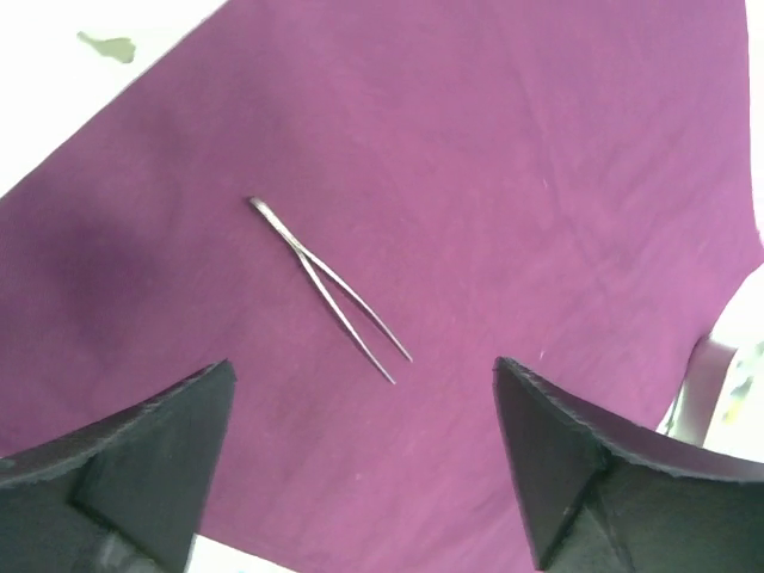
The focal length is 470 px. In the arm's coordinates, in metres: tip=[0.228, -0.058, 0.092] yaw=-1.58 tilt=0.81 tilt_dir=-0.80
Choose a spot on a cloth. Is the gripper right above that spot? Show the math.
Cloth: pixel (518, 172)
Going straight down, the gripper lands at: (261, 299)
Gap right in the image ≈ 0.177 m
Gap up in the image ≈ 0.051 m
Image right, in the arm's axes = (cos(yaw), sin(yaw)) = (cos(-1.58), sin(-1.58)) = (-0.009, -1.000)
Image up, in the arm's axes = (-sin(yaw), cos(yaw)) = (1.000, -0.009)
Move = gap right × image right + gap up × image up = 0.177 × (-0.009, -1.000) + 0.051 × (1.000, -0.009) = (0.049, -0.177) m
Target = tip + move = (0.228, -0.058) + (0.049, -0.177) = (0.277, -0.235) m
Distance to move = √(0.049² + (-0.177)²) = 0.184 m
Lined up (within 0.02 m)? 0.184 ≥ 0.02, so no
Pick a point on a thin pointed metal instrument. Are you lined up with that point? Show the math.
Thin pointed metal instrument: pixel (308, 259)
Going straight down, the gripper lands at: (261, 299)
Gap right in the image ≈ 0.025 m
Gap up in the image ≈ 0.015 m
Image right, in the arm's axes = (cos(yaw), sin(yaw)) = (cos(-1.58), sin(-1.58)) = (-0.009, -1.000)
Image up, in the arm's axes = (-sin(yaw), cos(yaw)) = (1.000, -0.009)
Move = gap right × image right + gap up × image up = 0.025 × (-0.009, -1.000) + 0.015 × (1.000, -0.009) = (0.015, -0.025) m
Target = tip + move = (0.228, -0.058) + (0.015, -0.025) = (0.243, -0.083) m
Distance to move = √(0.015² + (-0.025)²) = 0.029 m
Lined up (within 0.02 m)? 0.029 ≥ 0.02, so no
